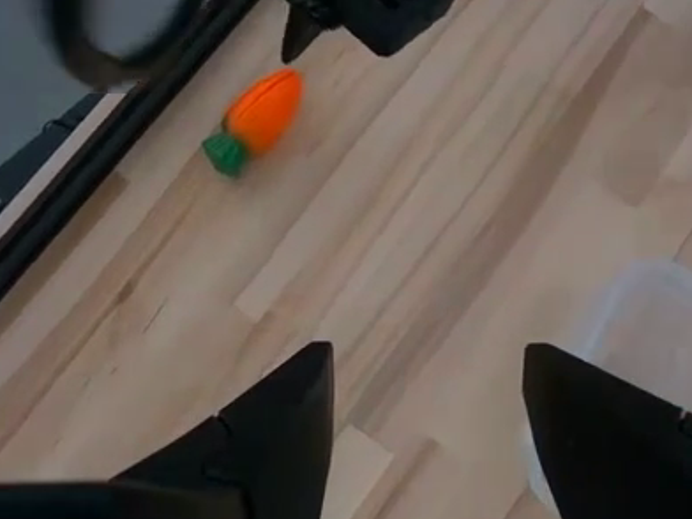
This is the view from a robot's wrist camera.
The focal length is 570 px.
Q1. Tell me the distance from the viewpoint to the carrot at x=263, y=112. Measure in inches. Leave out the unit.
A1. 16.0

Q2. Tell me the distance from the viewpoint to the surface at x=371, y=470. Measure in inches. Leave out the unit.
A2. 16.2

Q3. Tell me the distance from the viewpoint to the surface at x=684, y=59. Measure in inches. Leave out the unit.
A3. 18.4

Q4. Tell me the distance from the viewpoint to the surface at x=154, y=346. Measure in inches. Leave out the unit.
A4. 16.5

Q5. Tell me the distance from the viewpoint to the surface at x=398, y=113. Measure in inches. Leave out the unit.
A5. 17.7

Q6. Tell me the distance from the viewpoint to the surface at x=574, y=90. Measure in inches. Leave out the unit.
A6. 18.1

